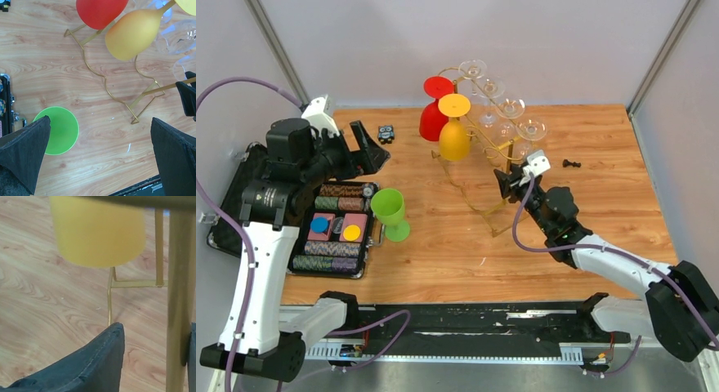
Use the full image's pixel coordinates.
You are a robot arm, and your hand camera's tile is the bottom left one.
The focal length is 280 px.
Need to know if the gold rack located at x=179, y=305 is further from the camera than point x=142, y=295. (yes/no)
Answer:
no
Range to point x=18, y=271 in centimeters? Number only.
Answer:
54
quick q: point x=40, y=280 farther from cam than point x=164, y=311? (yes/no)
Answer:
yes
How far away from the viewer does point x=141, y=342 sit in centimeters? Number only.
Answer:
40
